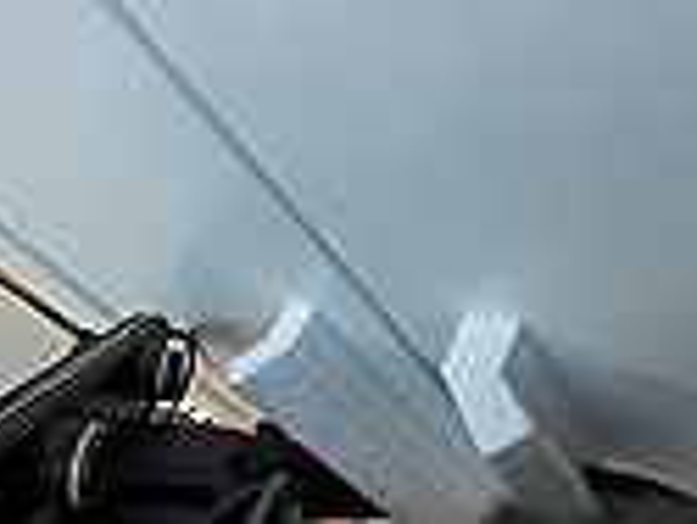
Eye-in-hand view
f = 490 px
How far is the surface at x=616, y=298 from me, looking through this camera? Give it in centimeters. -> The camera is 7.9 cm from the surface at x=616, y=298.
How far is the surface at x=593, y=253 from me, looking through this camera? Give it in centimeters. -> The camera is 7.4 cm from the surface at x=593, y=253.
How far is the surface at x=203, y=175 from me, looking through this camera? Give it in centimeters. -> The camera is 11.5 cm from the surface at x=203, y=175.
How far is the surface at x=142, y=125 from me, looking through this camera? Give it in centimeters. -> The camera is 11.2 cm from the surface at x=142, y=125.
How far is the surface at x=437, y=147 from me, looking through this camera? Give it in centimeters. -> The camera is 7.4 cm from the surface at x=437, y=147.
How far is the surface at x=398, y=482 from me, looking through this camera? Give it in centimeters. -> The camera is 16.7 cm from the surface at x=398, y=482.
